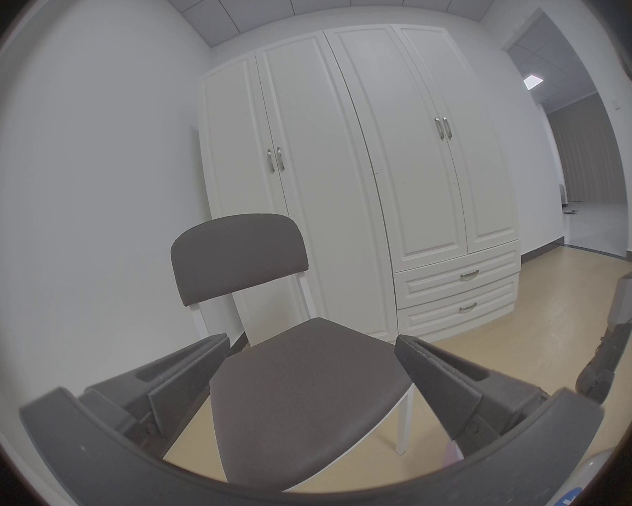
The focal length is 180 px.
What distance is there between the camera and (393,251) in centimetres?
77.4

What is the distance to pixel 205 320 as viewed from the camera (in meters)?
0.90

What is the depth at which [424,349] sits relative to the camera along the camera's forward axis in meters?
0.07

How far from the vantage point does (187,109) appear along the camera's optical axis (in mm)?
910

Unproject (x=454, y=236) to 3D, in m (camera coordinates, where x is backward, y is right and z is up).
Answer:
(-0.730, 0.647, 0.074)

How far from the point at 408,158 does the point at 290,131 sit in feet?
1.77

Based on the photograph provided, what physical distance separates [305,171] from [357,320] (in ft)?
2.39

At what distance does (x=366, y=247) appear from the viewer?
784 mm

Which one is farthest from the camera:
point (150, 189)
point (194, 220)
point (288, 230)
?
point (194, 220)

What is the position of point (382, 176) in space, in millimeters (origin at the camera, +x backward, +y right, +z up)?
(-723, 287, 327)

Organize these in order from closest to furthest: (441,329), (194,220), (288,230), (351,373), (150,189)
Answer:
(351,373) < (288,230) < (150,189) < (441,329) < (194,220)

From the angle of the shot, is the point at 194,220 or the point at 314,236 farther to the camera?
the point at 194,220

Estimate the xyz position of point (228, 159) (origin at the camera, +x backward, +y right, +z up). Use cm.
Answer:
(-77.2, -42.4, 45.4)

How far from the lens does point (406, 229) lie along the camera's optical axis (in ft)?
2.47

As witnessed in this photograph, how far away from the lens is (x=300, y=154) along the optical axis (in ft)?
2.43

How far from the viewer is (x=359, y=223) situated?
2.523ft

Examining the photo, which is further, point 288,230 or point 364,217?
point 364,217

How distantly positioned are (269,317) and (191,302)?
535mm

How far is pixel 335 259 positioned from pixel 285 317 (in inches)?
15.12

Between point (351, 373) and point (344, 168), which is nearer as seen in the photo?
point (351, 373)

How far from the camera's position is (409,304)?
0.80 metres

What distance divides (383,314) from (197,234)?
823 mm

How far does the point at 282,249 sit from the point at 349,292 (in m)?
0.42
